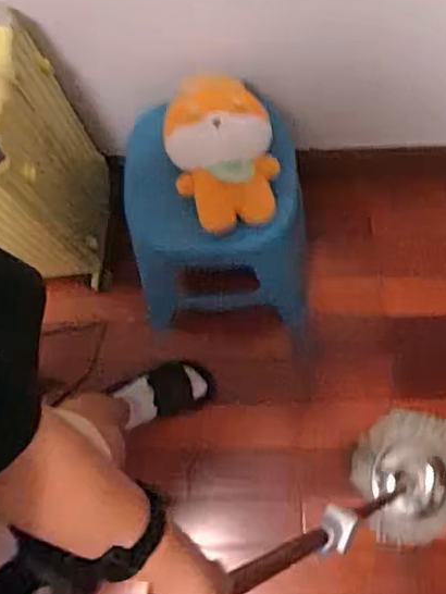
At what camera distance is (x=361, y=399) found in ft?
4.655

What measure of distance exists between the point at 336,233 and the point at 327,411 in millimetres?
400

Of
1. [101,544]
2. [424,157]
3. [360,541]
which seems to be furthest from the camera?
[424,157]

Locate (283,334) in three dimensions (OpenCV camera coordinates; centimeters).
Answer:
(14.1, 8.1, 146.9)

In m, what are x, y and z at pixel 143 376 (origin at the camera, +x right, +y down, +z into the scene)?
(-0.175, 0.168, 1.418)

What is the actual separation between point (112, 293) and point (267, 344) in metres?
0.376

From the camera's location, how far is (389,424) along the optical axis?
1400 millimetres

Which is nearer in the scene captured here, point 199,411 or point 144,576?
point 144,576

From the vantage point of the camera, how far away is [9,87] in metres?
0.880

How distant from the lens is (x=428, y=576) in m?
1.340

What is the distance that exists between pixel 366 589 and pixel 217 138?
96.9 cm

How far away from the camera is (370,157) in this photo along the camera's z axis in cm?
154.2

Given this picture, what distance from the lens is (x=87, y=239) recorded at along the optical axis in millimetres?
1282

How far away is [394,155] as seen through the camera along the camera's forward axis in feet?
5.107

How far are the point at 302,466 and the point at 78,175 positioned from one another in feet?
2.711

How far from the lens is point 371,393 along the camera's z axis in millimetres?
1412

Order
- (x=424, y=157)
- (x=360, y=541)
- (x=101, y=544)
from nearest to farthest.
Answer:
(x=101, y=544)
(x=360, y=541)
(x=424, y=157)

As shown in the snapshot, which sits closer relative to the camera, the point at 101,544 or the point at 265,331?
the point at 101,544

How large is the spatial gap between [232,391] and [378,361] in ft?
1.098

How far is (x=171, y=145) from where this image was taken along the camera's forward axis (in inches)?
37.36

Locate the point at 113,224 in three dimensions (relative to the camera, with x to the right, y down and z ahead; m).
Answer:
(-0.245, -0.166, 1.394)

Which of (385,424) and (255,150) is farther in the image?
(385,424)

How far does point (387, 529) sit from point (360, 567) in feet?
0.306
